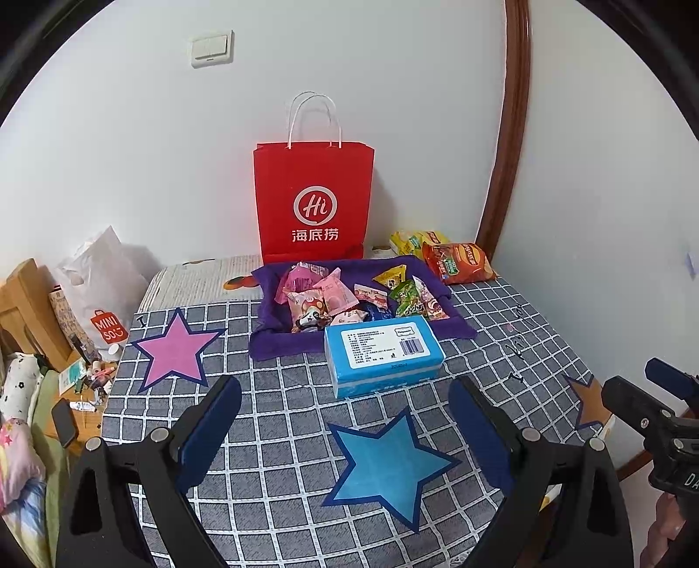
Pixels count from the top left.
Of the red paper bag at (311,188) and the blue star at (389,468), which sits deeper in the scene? red paper bag
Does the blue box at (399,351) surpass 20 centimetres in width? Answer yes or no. no
